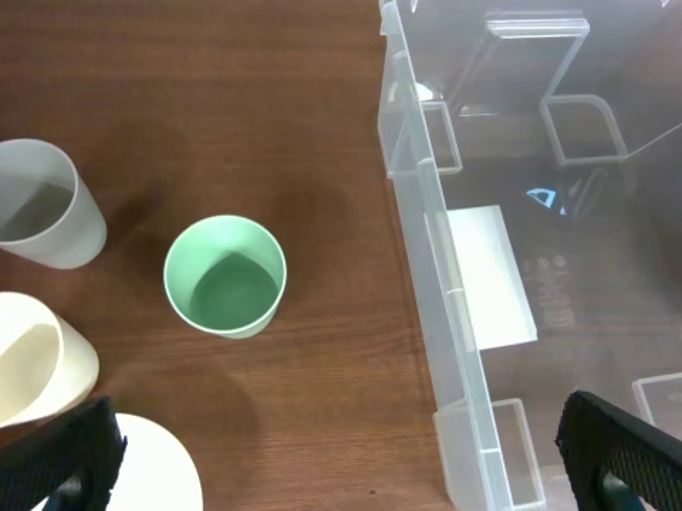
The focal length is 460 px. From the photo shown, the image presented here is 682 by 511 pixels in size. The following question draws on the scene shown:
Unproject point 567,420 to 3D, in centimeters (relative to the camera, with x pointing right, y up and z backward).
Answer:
(4.6, -3.4, -9.3)

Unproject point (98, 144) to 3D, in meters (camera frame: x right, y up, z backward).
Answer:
(-0.216, 0.100, -0.412)

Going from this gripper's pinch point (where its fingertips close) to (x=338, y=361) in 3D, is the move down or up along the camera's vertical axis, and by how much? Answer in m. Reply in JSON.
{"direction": "down", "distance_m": 0.049}

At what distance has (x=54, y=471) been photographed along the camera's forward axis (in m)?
0.074

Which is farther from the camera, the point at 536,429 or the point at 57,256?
the point at 536,429

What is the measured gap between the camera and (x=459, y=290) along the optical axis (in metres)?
0.247

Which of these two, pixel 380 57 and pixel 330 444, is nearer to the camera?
pixel 330 444

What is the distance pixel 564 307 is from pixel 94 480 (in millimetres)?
390

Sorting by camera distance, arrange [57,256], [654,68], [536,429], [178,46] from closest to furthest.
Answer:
[57,256]
[536,429]
[654,68]
[178,46]

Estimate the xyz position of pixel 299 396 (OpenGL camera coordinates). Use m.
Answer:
(-0.032, -0.108, -0.352)

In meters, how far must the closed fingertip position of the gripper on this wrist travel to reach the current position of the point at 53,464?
0.051

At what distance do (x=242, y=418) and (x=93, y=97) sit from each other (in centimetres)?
32.3

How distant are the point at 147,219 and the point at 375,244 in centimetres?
19.6

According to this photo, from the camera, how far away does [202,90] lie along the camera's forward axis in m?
0.442

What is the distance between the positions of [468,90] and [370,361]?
27.0cm

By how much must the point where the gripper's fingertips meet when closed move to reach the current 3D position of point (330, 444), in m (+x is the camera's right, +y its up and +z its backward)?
(-0.008, -0.107, -0.246)

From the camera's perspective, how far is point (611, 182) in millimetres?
443

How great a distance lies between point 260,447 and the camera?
1.103 ft

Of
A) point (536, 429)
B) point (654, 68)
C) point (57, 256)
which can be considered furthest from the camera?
point (654, 68)

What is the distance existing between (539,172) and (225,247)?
302mm

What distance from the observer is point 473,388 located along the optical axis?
22.9 cm

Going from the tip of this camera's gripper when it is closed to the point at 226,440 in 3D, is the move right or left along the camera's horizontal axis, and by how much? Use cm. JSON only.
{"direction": "left", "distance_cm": 8.3}

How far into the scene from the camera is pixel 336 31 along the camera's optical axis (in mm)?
482

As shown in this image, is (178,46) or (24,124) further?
(178,46)

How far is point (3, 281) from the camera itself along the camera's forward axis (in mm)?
362

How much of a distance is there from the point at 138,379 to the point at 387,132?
28.4cm

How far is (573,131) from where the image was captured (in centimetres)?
45.9
